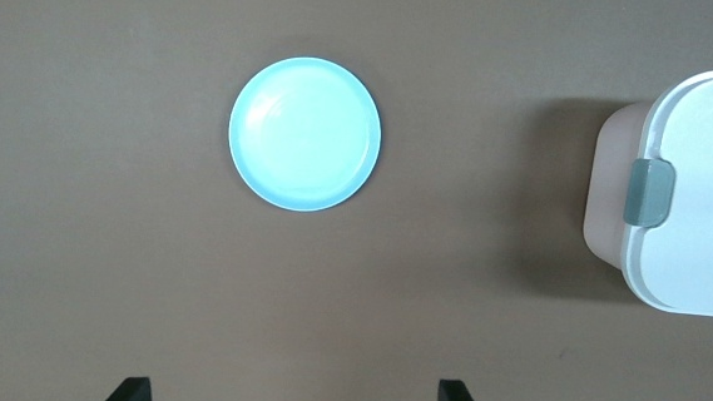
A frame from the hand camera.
The light blue plate located at [305, 133] is roughly 18.7cm across.
Straight-line distance, the light blue plate located at [305, 133] to the white lidded box located at [678, 206]: 40.4cm.
